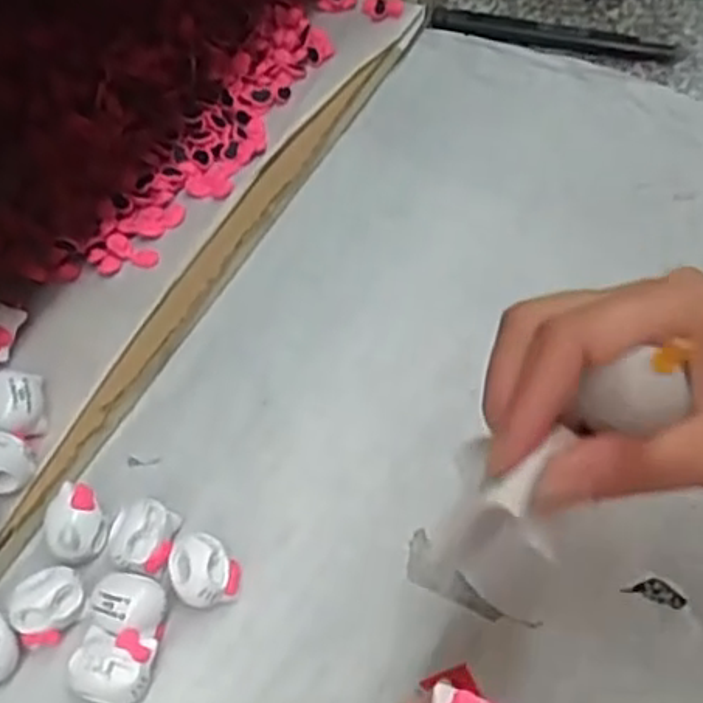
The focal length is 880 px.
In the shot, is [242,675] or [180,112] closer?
[242,675]

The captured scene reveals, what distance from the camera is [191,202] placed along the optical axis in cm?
41.2

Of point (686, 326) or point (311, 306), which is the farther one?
point (311, 306)

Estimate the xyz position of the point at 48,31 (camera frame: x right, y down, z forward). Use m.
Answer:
(-0.149, -0.157, 0.433)

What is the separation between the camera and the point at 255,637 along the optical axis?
0.303m

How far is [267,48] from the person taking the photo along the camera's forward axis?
46.4cm

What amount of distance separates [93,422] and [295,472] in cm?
8.0

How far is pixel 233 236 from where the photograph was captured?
15.57 inches

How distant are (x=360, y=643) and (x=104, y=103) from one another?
279mm

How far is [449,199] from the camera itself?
0.431m

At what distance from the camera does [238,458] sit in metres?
0.347

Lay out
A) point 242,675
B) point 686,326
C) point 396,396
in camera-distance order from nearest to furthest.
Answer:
point 686,326 → point 242,675 → point 396,396

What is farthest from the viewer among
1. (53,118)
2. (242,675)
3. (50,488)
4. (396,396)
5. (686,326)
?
(53,118)

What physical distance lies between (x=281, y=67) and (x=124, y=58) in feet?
0.268

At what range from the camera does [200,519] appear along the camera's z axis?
0.330 metres

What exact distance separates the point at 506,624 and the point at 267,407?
0.127 metres

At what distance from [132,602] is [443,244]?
8.38 inches

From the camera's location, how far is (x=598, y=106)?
457 millimetres

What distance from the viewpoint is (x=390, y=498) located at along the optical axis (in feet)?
1.090

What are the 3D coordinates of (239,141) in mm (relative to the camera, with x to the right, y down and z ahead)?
(-55, -103, 432)

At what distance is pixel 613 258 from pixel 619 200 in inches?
1.63

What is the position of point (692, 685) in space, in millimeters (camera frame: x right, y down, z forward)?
(113, 110, 288)
